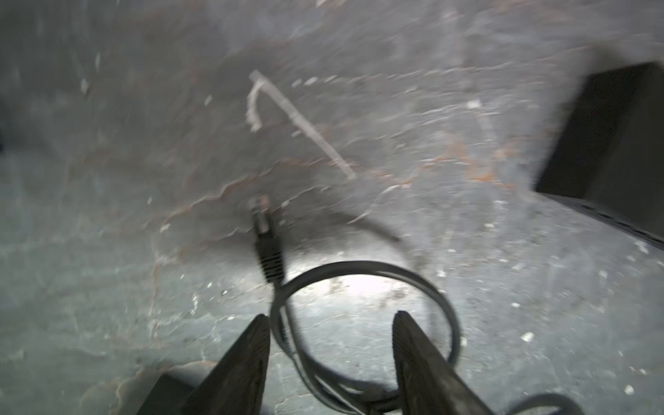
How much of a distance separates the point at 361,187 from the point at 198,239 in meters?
0.09

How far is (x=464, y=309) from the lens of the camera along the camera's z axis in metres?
0.15

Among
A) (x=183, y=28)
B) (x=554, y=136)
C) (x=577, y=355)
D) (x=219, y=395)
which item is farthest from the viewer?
(x=577, y=355)

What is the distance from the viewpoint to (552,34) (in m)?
0.13

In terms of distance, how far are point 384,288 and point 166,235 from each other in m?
0.13

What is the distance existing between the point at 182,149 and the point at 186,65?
0.124 feet

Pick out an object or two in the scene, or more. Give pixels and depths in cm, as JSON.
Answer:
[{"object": "black plug", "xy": [267, 247], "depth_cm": 12.4}]

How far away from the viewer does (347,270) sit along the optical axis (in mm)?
128

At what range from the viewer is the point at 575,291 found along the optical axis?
16.0 centimetres

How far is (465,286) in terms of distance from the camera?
0.491ft

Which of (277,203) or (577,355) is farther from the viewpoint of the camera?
(577,355)

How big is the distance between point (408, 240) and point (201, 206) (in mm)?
118

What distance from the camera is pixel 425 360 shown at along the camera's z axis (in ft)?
0.20

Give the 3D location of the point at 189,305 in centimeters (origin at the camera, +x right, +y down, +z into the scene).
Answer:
(-8.0, 5.8, 13.1)

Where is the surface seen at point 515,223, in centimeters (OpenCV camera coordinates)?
(11.6, 1.6, 14.6)

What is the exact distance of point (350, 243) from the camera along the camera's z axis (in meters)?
0.14

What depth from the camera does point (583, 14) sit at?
0.427 ft

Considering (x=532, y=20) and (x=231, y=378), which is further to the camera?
(x=532, y=20)
